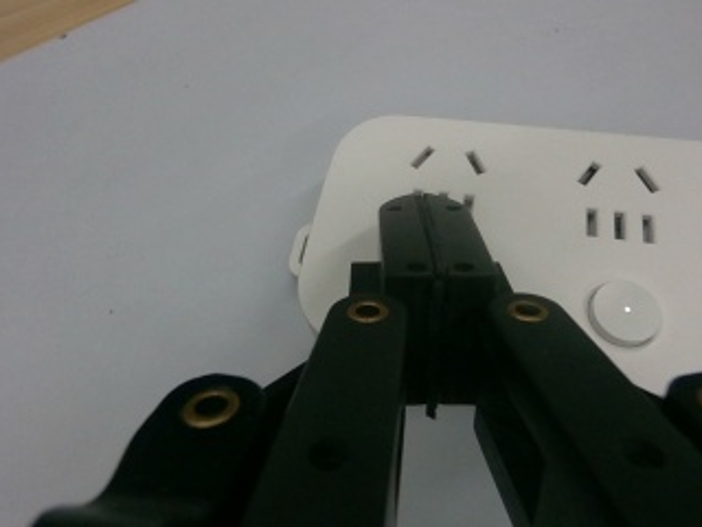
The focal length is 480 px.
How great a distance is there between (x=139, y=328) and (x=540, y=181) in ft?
0.405

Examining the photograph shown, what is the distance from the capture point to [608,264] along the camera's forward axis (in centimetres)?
10.4

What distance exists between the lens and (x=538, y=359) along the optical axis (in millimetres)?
65

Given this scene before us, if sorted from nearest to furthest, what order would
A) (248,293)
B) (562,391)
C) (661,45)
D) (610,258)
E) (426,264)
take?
(562,391) → (426,264) → (610,258) → (248,293) → (661,45)

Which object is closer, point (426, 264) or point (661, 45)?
point (426, 264)

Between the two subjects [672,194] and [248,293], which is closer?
[672,194]

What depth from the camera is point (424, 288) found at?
3.22 inches

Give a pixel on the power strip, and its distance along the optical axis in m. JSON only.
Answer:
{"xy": [692, 242], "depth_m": 0.104}

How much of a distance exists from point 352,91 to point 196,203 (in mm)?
72

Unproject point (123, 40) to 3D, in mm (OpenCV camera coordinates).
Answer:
(-101, -100, 220)

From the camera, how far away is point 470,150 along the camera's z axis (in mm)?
124

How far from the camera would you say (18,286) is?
0.164 metres

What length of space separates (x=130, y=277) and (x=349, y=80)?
108mm

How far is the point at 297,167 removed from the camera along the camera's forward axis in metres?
0.171

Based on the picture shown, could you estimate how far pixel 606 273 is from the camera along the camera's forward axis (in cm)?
10.3

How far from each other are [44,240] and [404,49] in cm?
15.1

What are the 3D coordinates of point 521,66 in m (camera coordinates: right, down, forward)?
(0.066, -0.076, 0.179)

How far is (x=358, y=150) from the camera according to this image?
0.128 metres
